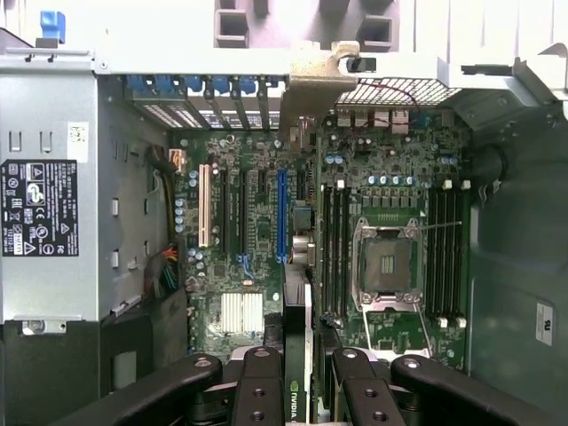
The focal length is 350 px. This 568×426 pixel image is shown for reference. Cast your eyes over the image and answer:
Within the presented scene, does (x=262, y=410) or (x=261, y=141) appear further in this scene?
(x=261, y=141)

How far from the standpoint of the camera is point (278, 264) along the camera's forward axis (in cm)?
37.9

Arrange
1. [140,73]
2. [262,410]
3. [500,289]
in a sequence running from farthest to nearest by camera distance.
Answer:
[500,289] > [140,73] > [262,410]

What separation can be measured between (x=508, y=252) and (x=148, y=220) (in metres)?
0.33

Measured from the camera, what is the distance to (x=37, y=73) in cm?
22.6

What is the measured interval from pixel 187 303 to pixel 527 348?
1.056 feet

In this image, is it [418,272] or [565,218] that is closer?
[565,218]

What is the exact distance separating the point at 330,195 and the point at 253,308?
0.15 m

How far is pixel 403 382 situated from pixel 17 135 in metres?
0.27

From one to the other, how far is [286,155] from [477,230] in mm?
221

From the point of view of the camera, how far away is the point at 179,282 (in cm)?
35.8

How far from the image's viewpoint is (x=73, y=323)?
23.1 centimetres

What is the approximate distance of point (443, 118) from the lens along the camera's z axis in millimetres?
354

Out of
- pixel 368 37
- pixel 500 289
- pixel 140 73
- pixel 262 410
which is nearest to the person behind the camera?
pixel 262 410

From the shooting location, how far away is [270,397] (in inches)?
3.33

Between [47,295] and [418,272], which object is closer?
[47,295]

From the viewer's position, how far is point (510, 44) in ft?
1.30

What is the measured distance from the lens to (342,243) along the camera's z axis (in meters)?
0.38

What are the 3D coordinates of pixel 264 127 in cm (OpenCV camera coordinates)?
(-1.9, -9.3, 36.1)

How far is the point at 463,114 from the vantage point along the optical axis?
0.32m

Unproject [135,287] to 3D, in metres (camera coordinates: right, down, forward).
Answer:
(-0.124, 0.060, 0.292)

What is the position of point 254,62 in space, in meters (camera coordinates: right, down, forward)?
(-0.019, -0.100, 0.224)

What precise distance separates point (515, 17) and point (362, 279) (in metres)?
0.35
